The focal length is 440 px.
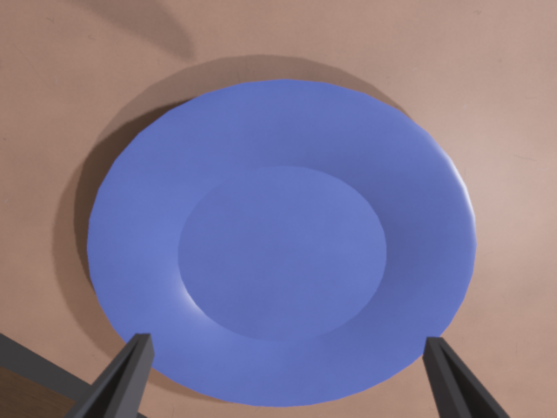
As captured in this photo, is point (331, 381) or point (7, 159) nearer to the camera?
point (7, 159)

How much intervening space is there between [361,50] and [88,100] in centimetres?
11.7

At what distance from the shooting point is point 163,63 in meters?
0.182

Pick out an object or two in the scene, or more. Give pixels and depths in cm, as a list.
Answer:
- plate (282, 242): 21.7 cm

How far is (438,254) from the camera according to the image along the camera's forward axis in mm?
213

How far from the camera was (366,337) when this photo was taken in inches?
9.41

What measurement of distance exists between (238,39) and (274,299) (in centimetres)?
12.8

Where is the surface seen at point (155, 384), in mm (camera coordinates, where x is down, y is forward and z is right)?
(105, 265, -74)

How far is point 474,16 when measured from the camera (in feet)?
0.578

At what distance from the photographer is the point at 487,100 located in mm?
191

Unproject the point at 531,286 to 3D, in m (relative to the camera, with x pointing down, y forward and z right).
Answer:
(0.041, 0.237, 0.135)

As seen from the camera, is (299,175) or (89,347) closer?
(299,175)

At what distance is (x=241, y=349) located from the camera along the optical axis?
0.244 meters

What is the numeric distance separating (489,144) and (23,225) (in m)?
0.223

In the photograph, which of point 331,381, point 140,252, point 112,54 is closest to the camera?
point 112,54

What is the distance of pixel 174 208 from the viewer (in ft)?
0.669

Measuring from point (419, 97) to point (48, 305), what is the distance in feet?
0.703

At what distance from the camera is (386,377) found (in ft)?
0.806
